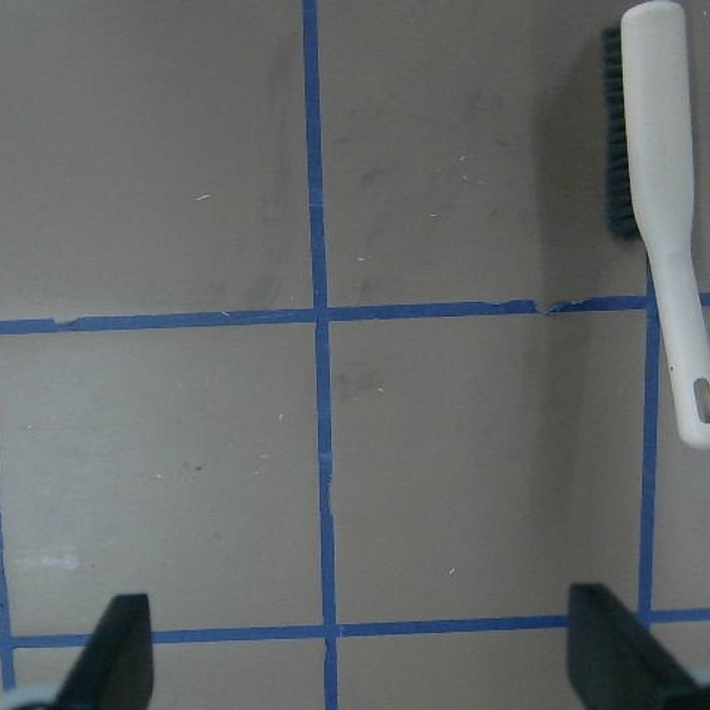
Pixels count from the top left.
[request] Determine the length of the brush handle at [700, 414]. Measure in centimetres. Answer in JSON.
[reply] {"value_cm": 12.4}
